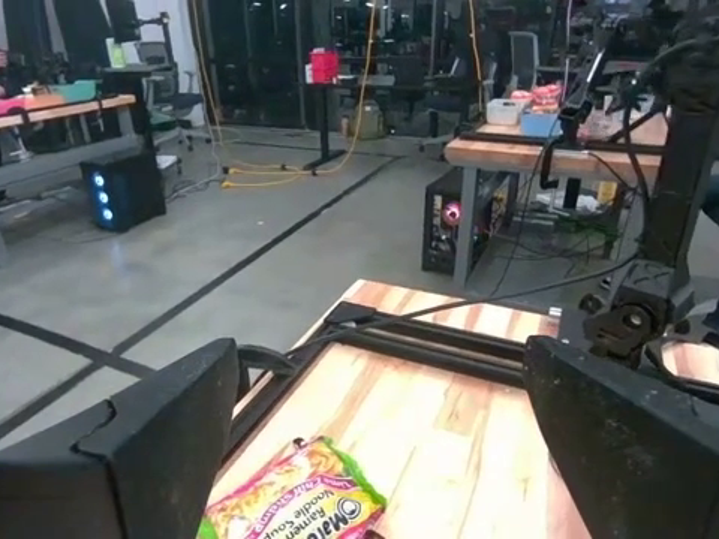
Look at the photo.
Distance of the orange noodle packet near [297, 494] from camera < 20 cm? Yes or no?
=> No.
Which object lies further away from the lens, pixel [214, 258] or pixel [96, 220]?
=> Pixel [96, 220].
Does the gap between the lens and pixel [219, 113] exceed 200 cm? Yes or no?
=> Yes.
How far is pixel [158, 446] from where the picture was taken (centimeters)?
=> 7 cm.
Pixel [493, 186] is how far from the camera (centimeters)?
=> 253 cm.
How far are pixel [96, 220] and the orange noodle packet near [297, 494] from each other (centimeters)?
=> 360 cm.
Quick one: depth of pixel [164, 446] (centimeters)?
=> 7 cm.
